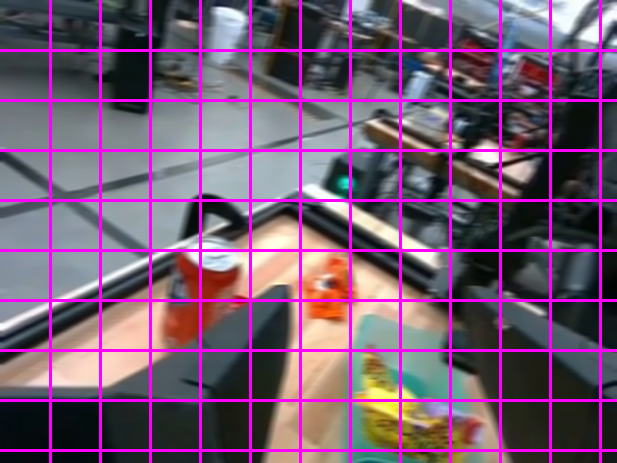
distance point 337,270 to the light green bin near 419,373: 198 mm
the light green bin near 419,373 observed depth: 536 mm
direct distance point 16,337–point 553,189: 656 mm
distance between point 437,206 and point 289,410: 2631 mm
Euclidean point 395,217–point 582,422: 2732 mm
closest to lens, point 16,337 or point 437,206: point 16,337
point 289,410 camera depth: 444 mm
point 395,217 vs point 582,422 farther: point 395,217
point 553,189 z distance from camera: 560 mm
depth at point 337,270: 652 mm
